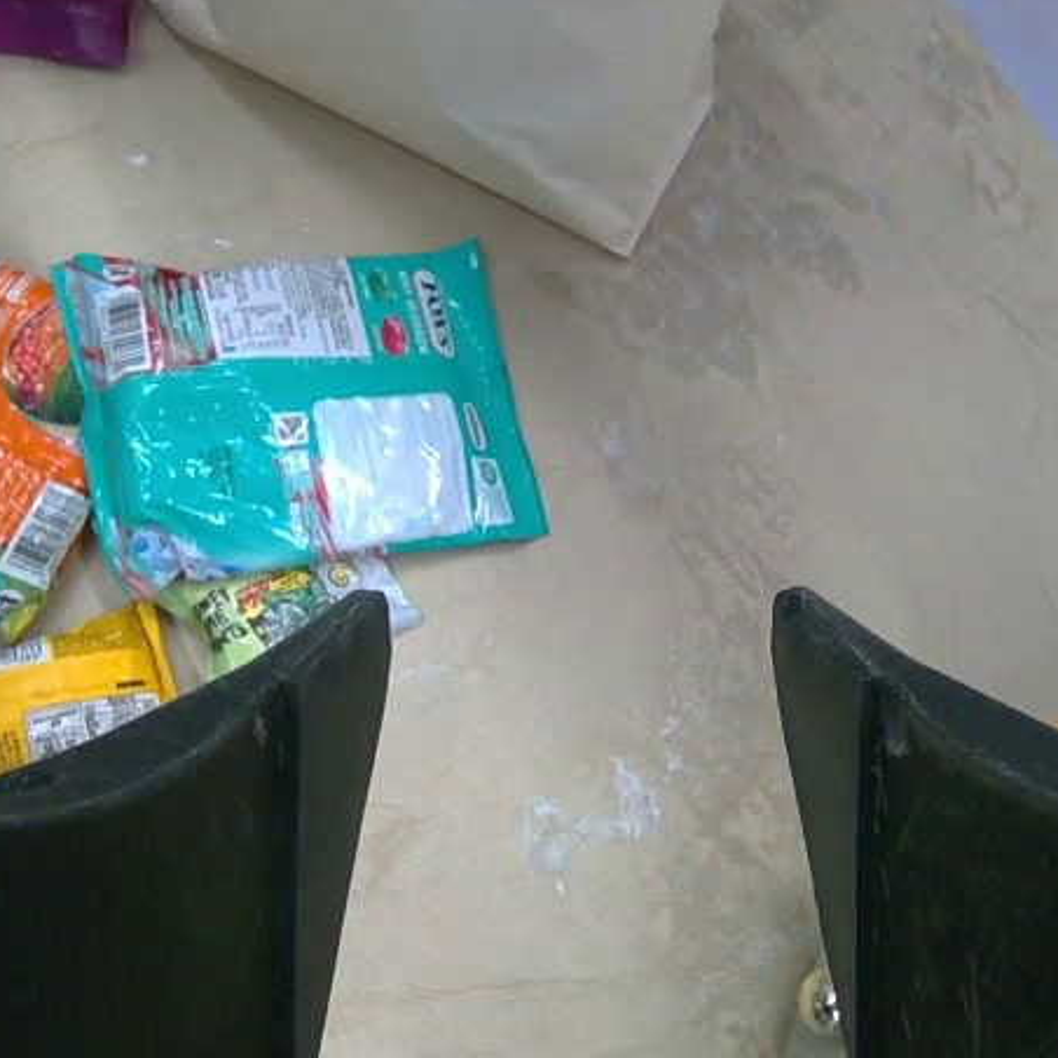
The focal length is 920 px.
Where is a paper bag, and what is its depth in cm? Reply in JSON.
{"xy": [537, 62], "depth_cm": 37.0}
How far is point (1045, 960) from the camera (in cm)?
6.4
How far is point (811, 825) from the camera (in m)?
0.126
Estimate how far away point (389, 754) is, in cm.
35.5
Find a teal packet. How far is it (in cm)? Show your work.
Pixel: (286, 413)
Edges: (84, 430), (505, 367)
Span in the image = sqrt((505 - 84)^2 + (430 - 367)^2) = 426 px
True span ≈ 16.6 cm
Distance = focal length * true span / span in the image = 920 * 16.6 / 426 = 35.8 cm
